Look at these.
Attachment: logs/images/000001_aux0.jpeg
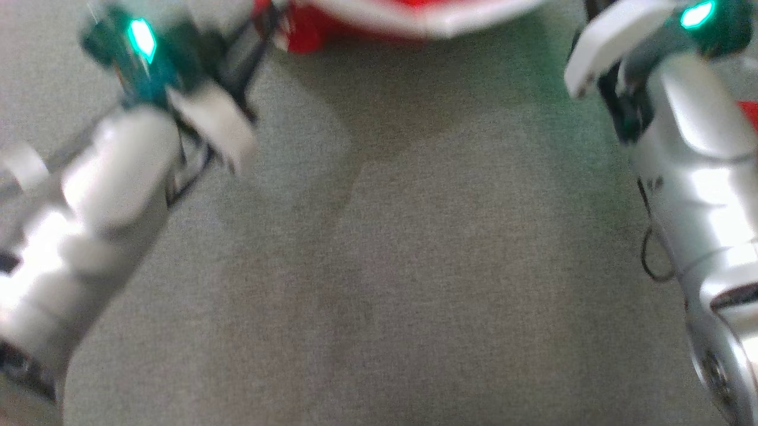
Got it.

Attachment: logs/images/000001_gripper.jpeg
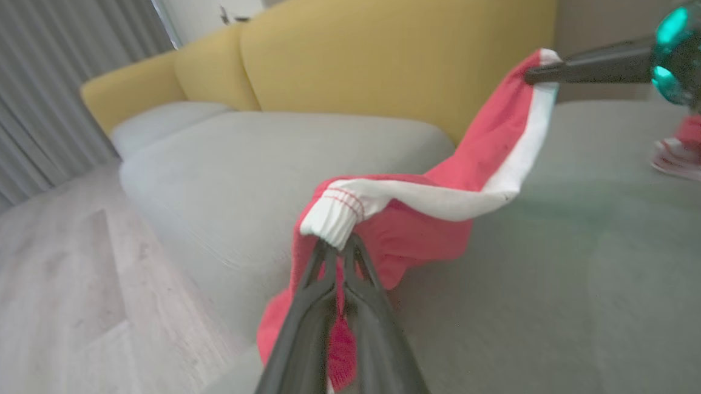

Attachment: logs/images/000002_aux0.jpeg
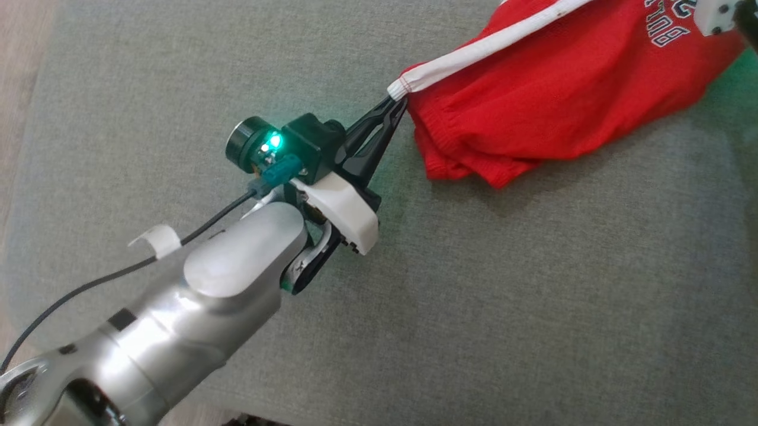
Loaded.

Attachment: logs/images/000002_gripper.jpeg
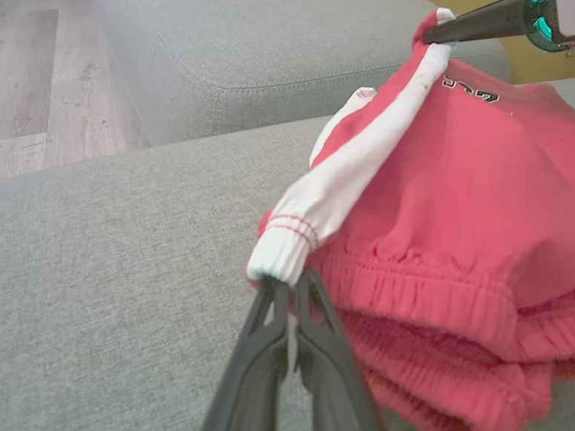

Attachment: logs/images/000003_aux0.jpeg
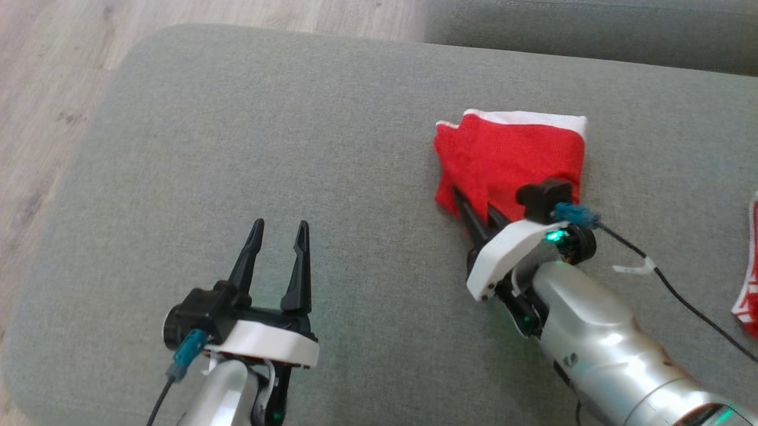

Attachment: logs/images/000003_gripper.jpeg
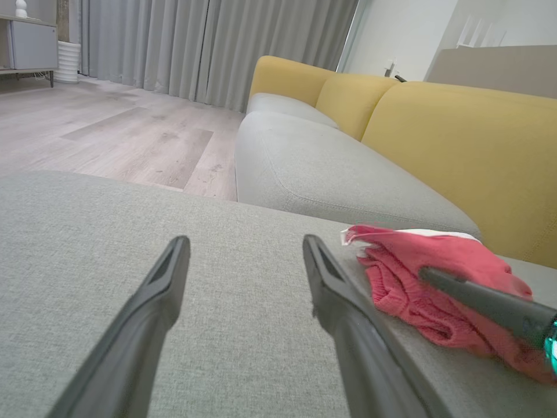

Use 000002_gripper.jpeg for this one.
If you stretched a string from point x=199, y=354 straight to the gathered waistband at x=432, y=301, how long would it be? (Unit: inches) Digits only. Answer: 3.4
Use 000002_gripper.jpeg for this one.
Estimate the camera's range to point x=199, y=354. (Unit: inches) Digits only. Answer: 5.3
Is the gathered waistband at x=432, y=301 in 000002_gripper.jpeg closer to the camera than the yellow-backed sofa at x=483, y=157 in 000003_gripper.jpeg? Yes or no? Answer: Yes.
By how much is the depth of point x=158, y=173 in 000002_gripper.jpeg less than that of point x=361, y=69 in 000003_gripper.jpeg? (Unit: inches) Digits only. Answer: 97.8
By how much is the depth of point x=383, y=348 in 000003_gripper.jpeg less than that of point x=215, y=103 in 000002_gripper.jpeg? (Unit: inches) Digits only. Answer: 14.7
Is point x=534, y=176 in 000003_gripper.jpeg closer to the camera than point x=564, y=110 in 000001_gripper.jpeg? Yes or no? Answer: No.
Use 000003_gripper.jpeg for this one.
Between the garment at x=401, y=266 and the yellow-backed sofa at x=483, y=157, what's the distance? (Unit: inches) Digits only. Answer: 30.6
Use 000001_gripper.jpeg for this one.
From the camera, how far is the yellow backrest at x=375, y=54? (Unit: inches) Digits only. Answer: 30.6
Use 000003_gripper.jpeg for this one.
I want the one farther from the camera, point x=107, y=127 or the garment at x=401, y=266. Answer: point x=107, y=127
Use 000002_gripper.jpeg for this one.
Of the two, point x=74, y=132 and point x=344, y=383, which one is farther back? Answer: point x=74, y=132
